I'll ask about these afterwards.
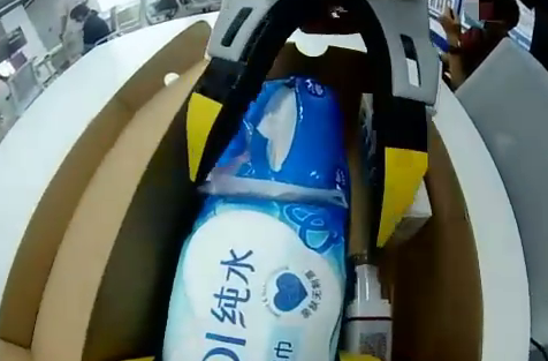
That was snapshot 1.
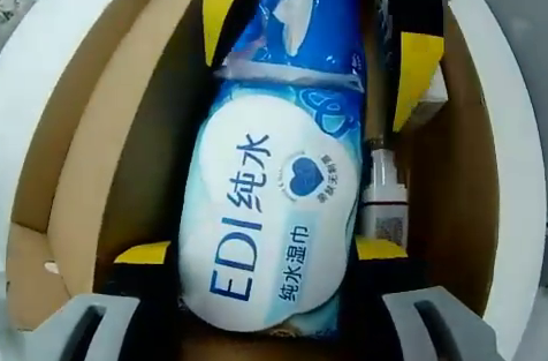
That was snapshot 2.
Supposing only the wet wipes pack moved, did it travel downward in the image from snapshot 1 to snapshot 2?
No.
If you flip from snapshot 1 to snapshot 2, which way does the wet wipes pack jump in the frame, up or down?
Up.
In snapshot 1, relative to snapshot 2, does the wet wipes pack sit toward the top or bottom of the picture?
Bottom.
